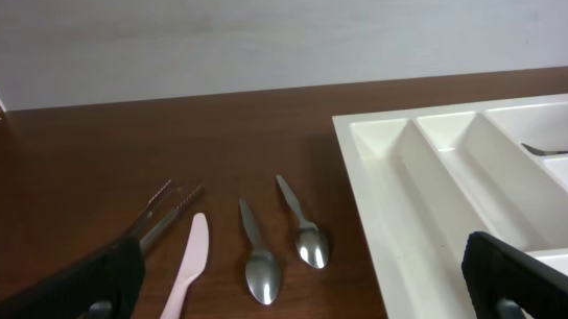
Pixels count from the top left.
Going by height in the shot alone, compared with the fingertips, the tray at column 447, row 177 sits higher.
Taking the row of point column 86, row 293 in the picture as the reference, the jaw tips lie above it.
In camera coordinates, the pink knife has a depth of 11.9 inches.
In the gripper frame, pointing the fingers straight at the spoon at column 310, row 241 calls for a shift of 0.2 inches right and 5.7 inches down.
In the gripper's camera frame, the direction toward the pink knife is down.
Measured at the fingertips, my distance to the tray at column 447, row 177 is 9.7 inches.
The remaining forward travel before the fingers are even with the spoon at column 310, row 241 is 6.1 inches.
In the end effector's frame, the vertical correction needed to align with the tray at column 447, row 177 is 3.9 inches down.
